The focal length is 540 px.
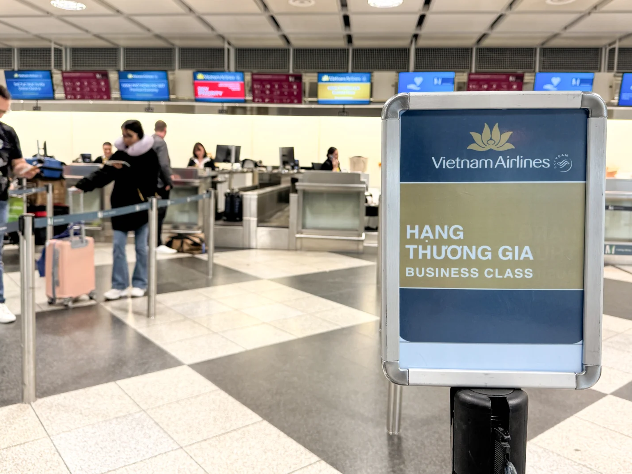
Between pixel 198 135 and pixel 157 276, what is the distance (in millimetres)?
8637

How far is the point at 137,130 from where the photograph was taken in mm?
4820

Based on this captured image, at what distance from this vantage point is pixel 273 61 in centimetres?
1241

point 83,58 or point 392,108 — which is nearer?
point 392,108

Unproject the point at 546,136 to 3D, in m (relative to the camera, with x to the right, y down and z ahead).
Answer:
(0.50, -0.22, 1.17)

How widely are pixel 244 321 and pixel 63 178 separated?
534 cm

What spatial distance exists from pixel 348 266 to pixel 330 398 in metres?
4.15

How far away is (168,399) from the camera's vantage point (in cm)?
286

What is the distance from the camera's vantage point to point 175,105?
40.5 ft

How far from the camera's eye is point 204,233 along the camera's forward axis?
8436 mm

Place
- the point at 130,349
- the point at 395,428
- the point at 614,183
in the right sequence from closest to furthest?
1. the point at 395,428
2. the point at 130,349
3. the point at 614,183

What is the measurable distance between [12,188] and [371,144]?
343 inches

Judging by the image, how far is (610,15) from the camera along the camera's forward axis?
28.9ft

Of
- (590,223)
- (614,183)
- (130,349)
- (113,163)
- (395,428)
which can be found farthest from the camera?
(614,183)

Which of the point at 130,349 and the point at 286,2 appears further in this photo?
the point at 286,2

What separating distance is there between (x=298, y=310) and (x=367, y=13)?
20.6 feet

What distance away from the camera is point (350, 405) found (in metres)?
2.84

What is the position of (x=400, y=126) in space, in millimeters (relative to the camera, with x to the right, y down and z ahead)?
(187, -243, 1187)

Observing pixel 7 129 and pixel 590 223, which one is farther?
pixel 7 129

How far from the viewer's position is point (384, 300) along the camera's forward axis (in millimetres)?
1214

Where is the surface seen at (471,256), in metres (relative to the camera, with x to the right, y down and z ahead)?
(0.35, 0.04, 1.20)

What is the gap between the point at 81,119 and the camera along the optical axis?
14272 mm

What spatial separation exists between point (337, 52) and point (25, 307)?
10.6m
